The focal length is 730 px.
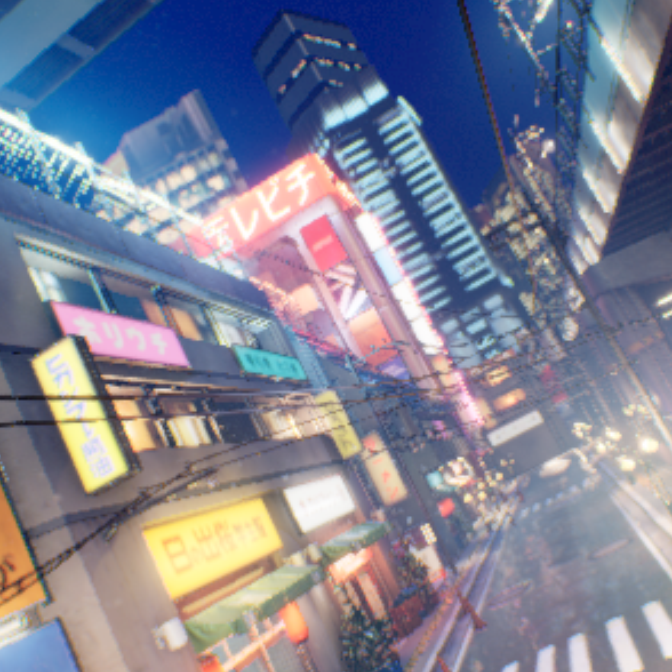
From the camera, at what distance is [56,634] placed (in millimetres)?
10098

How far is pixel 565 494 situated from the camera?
38.5 metres

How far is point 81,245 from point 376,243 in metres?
48.1

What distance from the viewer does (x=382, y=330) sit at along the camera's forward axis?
59.4m

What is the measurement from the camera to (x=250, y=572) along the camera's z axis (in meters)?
16.4

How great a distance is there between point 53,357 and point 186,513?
14.0 ft

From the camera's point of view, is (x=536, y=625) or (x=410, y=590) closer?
(x=536, y=625)

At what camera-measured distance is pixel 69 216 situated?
16416 millimetres

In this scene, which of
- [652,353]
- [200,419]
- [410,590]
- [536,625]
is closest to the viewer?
[536,625]

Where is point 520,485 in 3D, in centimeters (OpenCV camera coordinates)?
(1582, 1301, 6166)

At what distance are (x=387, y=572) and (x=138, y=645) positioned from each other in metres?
14.3

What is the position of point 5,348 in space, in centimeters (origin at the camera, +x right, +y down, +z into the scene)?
(-531, 25, 1193)

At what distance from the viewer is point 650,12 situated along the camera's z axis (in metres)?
14.5

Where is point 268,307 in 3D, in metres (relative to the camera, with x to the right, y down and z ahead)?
(-2.44, -0.95, 27.07)

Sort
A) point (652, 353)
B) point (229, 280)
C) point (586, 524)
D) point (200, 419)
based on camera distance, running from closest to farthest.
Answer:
point (200, 419) < point (229, 280) < point (586, 524) < point (652, 353)

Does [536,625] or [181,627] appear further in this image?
[536,625]

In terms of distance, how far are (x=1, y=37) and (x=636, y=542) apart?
25.4 metres

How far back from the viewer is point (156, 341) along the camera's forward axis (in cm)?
1672

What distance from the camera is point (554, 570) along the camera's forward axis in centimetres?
2118

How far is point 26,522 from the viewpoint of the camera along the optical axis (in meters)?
10.8

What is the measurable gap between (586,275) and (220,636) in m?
27.6

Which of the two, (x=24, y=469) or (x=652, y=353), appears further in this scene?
(x=652, y=353)

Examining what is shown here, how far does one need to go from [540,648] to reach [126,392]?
10.2 metres
